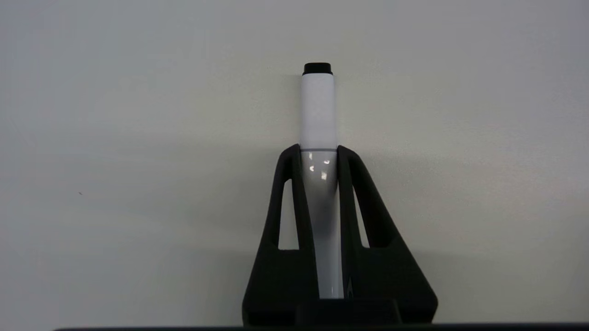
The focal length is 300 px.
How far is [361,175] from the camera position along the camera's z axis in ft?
0.341

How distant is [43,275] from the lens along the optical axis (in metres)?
0.148

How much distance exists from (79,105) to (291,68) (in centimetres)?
11.3

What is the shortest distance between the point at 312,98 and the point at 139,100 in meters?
0.091

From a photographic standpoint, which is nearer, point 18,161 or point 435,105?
point 435,105

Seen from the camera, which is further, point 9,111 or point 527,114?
point 9,111

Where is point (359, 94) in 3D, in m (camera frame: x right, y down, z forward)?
(0.028, -0.035, 0.136)

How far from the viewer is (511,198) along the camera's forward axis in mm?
125

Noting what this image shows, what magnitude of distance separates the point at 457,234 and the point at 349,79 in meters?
0.084

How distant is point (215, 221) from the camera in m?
0.140

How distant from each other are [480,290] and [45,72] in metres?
0.238

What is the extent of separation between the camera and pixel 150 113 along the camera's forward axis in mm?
148

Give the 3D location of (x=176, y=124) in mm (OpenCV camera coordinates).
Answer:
(-60, -22, 146)

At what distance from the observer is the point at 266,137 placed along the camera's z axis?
14.0cm

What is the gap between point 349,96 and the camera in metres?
0.137

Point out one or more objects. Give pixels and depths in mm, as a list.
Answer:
- black marker (317,110): 119 mm

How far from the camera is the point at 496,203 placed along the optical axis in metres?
0.126
